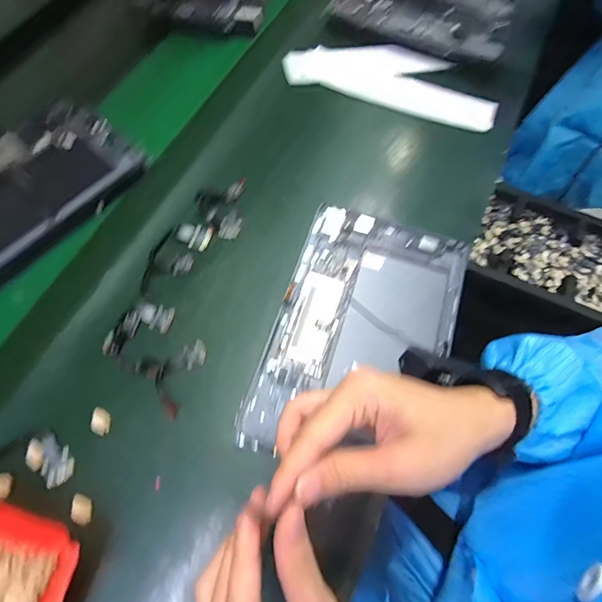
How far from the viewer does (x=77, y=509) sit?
0.318 m

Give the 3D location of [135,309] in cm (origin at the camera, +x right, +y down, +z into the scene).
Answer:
(-16.9, 0.9, 38.5)

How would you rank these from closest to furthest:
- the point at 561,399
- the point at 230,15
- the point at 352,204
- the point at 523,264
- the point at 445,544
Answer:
1. the point at 561,399
2. the point at 445,544
3. the point at 352,204
4. the point at 230,15
5. the point at 523,264

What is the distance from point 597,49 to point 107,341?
0.869 meters

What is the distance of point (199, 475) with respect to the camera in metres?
0.346

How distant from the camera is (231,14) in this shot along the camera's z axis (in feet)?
1.816

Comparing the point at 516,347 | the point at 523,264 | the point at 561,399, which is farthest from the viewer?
the point at 523,264

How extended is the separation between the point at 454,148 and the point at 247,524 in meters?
0.510

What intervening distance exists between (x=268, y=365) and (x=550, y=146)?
2.449ft

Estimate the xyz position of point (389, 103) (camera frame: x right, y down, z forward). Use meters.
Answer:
(0.124, -0.277, 0.529)

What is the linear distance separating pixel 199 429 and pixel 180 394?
3.8cm

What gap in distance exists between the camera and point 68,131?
454 mm

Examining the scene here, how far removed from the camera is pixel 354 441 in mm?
227

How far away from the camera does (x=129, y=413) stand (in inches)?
13.92

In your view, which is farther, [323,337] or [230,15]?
[230,15]

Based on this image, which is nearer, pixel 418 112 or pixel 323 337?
pixel 323 337

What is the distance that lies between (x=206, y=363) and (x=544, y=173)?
80.5 centimetres

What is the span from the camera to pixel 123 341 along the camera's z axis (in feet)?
1.231

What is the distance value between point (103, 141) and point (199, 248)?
0.601 ft

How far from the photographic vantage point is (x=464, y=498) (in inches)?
14.75

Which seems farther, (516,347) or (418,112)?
(418,112)

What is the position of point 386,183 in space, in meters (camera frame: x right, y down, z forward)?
(0.117, -0.161, 0.515)

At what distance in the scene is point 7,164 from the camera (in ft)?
1.418
